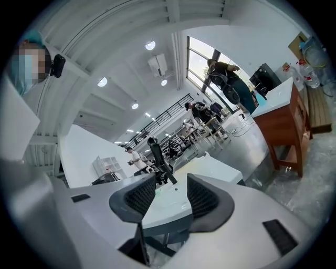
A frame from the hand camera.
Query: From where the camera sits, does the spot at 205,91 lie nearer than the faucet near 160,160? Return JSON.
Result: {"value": false}
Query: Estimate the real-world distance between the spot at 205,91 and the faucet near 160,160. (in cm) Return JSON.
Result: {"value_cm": 579.8}
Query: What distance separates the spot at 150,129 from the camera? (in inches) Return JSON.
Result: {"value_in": 276.3}
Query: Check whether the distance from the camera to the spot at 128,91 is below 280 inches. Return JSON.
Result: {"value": true}
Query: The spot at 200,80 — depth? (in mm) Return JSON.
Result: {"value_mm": 4713}
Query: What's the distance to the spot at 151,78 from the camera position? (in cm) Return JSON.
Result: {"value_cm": 517.9}
